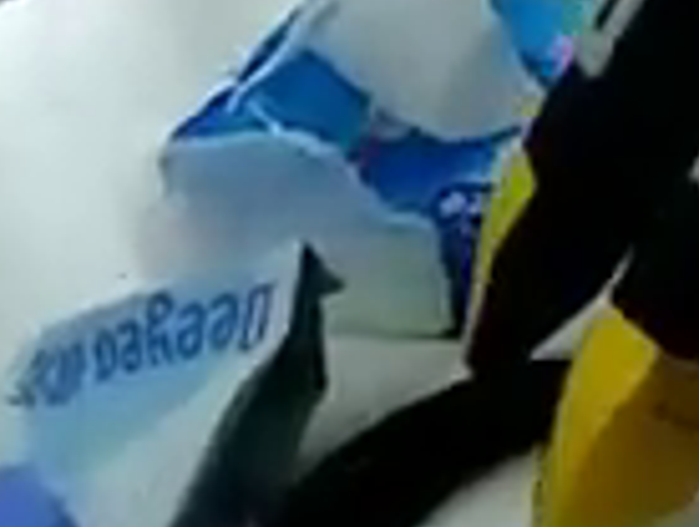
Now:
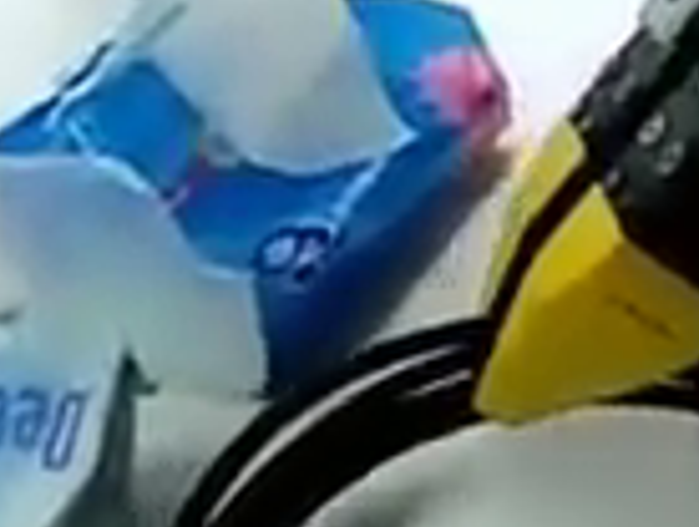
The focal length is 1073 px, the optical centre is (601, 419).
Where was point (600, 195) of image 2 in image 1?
moved
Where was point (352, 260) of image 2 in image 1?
hidden
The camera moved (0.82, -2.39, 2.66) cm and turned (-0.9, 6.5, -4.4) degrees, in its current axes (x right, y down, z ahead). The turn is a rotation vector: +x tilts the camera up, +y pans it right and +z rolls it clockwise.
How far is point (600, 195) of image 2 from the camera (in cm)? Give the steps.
In image 1: it moved, so can't triangulate
Depth by eye ≈ 16.3 cm
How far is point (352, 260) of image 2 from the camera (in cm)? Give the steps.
In image 1: hidden, so can't triangulate
Depth by eye ≈ 23.4 cm
